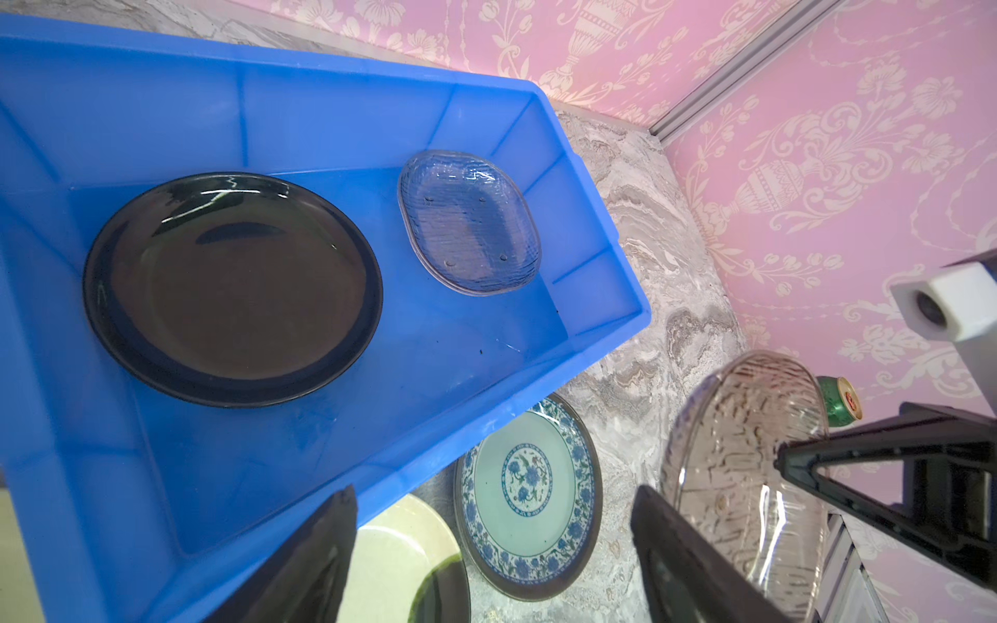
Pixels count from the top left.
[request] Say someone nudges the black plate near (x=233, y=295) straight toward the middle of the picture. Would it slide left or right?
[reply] Right
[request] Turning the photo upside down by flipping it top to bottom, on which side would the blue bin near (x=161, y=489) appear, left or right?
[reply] Left
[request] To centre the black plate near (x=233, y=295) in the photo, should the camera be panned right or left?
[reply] Left
